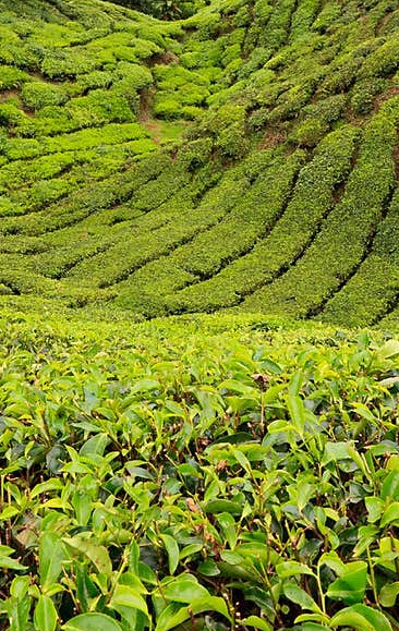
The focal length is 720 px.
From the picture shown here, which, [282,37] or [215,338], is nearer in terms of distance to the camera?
[215,338]

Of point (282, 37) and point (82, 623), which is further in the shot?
point (282, 37)

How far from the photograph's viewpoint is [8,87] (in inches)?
738

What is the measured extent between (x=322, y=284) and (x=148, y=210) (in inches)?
202

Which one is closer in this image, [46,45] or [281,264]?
[281,264]

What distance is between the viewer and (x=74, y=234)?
1421 centimetres

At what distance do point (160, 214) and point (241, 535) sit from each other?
41.8 feet

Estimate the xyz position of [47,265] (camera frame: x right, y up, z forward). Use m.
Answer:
(-2.72, 0.94, 12.87)

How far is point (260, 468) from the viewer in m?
2.62

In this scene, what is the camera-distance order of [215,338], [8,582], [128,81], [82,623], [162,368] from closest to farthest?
[82,623] < [8,582] < [162,368] < [215,338] < [128,81]

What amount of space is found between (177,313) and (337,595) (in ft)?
29.8

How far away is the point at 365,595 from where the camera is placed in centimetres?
209

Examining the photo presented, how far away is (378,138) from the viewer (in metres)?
12.4

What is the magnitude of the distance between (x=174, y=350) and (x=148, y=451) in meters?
2.15

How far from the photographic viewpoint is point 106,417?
2917 millimetres

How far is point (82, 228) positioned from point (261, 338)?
9193 mm

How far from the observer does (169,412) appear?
111 inches

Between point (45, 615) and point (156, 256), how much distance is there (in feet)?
36.7

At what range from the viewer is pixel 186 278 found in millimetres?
11878

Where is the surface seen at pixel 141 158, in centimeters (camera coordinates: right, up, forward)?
(-139, 375, 1677)

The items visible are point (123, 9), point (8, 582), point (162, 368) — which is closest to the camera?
point (8, 582)

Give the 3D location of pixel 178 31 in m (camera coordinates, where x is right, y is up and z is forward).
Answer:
(-0.79, 10.82, 25.99)

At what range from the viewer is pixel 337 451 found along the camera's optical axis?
236cm
